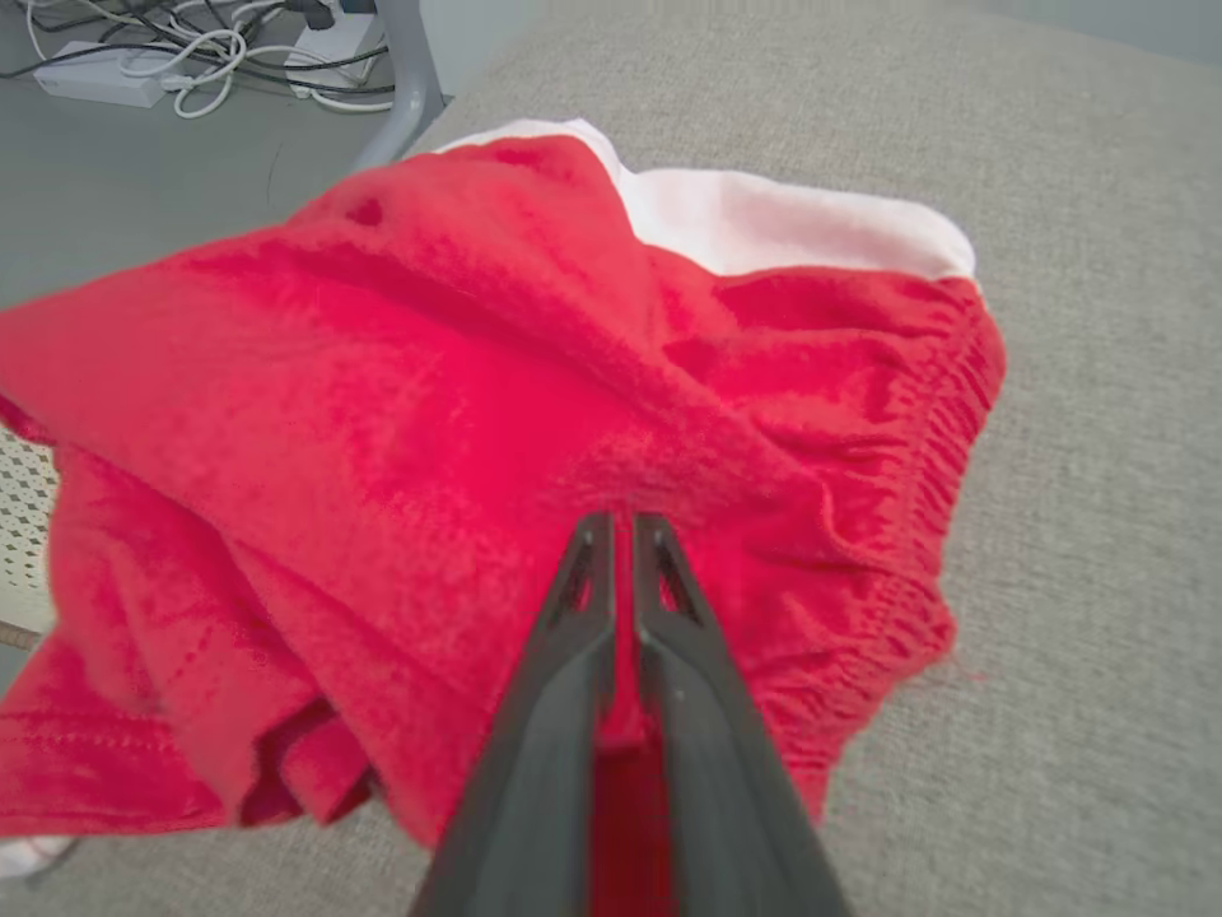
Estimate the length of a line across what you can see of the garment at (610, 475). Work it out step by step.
Physical size ≈ 15.8 cm
Edge pixels: (51, 527), (973, 443)
Size in the image = √((973 − 51)² + (527 − 443)²) = 926 px
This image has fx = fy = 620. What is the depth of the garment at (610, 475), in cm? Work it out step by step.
Distance from the camera = focal length × physical size / size in the image = 620 × 15.8 / 926 = 10.6 cm
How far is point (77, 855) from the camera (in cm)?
11.3
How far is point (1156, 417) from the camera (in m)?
0.139
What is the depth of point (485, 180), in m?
0.126
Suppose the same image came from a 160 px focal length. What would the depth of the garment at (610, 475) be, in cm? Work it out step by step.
Distance from the camera = focal length × physical size / size in the image = 160 × 15.8 / 926 = 2.7 cm
